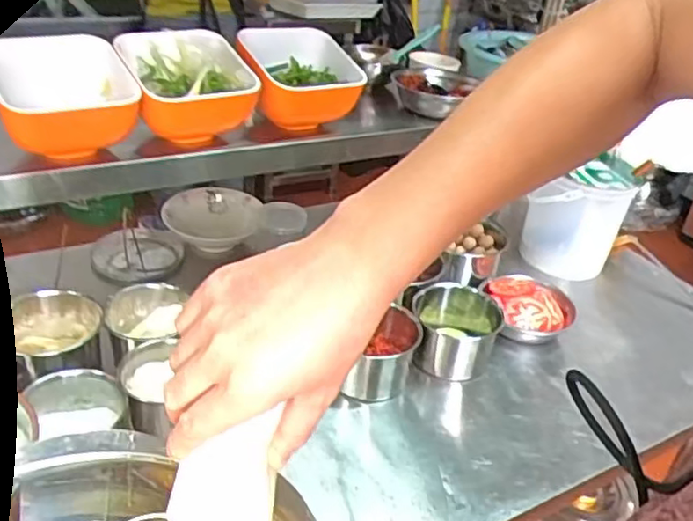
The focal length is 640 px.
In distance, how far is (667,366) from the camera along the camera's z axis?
3.386ft

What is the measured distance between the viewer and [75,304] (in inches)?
34.76

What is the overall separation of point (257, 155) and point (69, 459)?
1.644ft

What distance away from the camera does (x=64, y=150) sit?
0.74 metres

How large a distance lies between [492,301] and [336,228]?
68.7 centimetres

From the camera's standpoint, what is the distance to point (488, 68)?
1089 mm

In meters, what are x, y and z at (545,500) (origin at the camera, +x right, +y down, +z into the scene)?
(0.245, 0.295, 0.788)

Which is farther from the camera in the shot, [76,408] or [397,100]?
[397,100]

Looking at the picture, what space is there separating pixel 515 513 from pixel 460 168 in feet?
1.80

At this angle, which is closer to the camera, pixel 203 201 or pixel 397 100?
pixel 397 100

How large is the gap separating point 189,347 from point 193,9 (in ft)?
5.67

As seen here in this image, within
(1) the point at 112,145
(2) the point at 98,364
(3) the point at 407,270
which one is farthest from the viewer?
(2) the point at 98,364

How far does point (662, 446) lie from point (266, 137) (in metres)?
0.72

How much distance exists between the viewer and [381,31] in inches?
101.74

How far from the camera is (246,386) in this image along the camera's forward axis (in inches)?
13.43

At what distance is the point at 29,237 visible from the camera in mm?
1705

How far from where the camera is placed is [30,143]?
72.2 centimetres

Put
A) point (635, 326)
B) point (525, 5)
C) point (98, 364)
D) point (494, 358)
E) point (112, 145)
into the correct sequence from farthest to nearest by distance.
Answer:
point (525, 5) > point (635, 326) > point (494, 358) > point (98, 364) > point (112, 145)

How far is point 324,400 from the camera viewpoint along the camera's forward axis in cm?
37.8

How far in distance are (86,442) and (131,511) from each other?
6.4cm

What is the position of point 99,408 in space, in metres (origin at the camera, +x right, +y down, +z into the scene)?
(-0.306, 0.184, 0.795)

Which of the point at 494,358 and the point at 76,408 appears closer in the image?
the point at 76,408

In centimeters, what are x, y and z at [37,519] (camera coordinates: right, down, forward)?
(-22.8, 19.1, 47.2)
